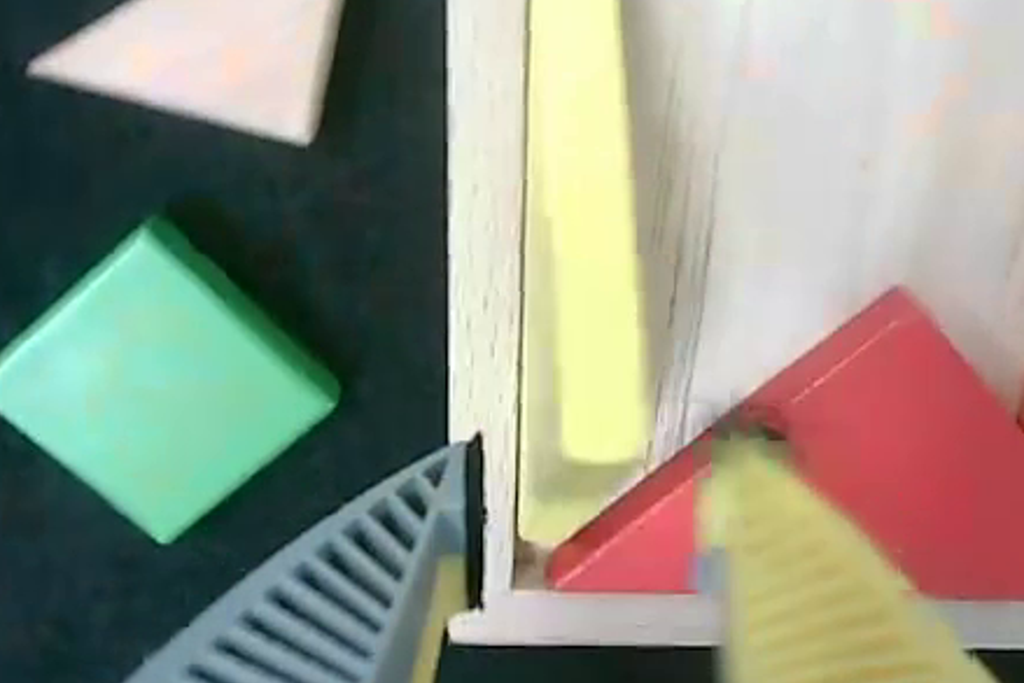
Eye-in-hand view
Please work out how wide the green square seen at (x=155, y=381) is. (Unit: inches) 1.4 inches.
